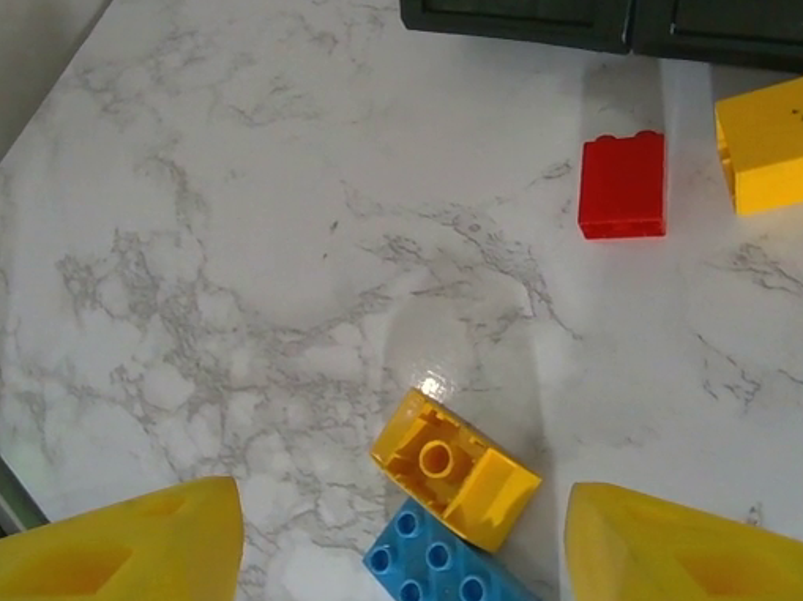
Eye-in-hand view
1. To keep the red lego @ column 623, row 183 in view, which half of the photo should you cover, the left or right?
left
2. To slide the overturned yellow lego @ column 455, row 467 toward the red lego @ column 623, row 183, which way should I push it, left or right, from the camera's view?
right
